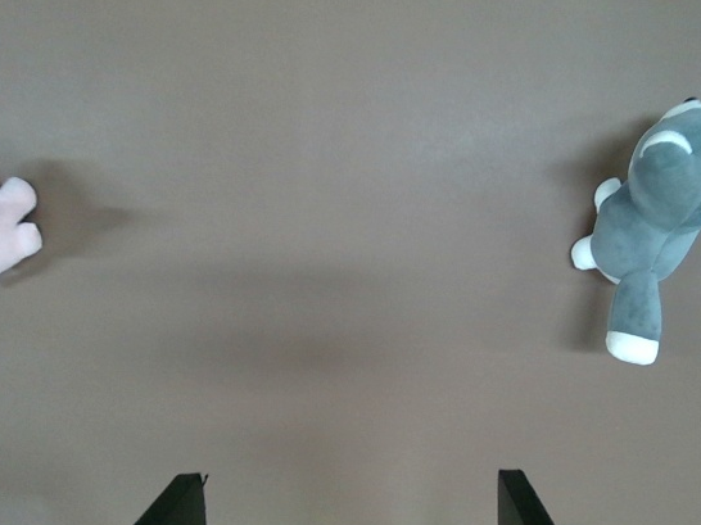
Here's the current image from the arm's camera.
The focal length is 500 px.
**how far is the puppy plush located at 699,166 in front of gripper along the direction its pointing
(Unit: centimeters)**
29.7 cm

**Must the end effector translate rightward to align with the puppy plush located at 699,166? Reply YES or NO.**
YES

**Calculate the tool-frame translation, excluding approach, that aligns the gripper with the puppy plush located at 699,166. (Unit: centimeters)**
29.8 cm to the right, 14.5 cm up

